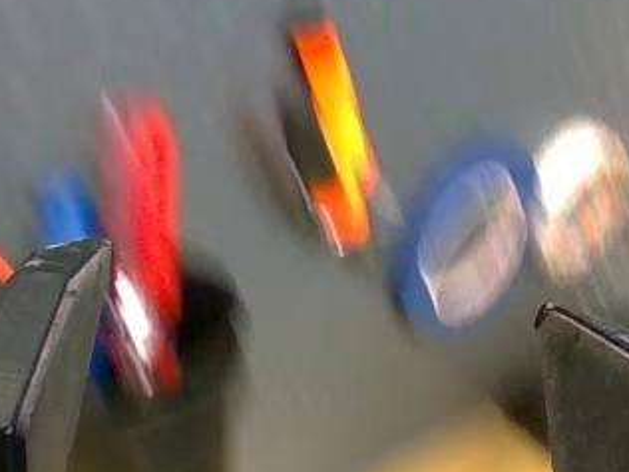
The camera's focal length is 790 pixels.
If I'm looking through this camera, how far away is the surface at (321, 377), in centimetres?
It's 42.5 cm away.

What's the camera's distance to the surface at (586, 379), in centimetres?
Roughly 10.9 cm.

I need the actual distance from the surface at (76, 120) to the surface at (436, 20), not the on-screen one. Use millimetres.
Roughly 168 mm in a straight line.

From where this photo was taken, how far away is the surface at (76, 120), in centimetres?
Maybe 26.2 cm.

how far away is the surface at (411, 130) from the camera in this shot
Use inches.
Estimated at 14.7 in.

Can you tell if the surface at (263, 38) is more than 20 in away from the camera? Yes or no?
no

